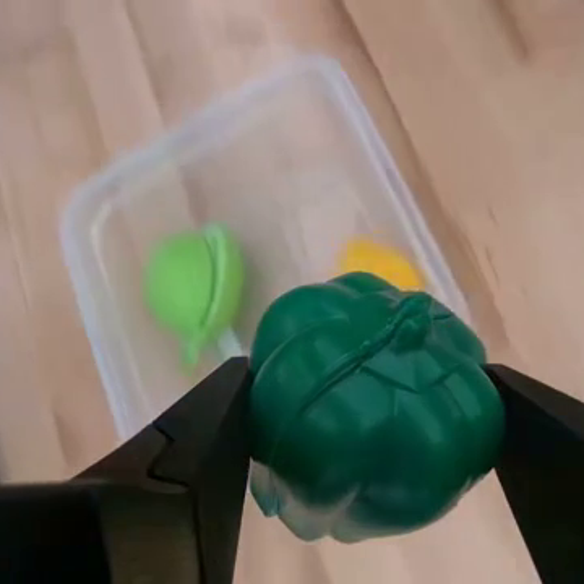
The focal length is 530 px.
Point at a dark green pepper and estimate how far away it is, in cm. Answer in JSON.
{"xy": [377, 416], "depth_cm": 8.0}
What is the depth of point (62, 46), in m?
0.391
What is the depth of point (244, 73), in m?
0.341
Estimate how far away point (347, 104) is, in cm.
25.6
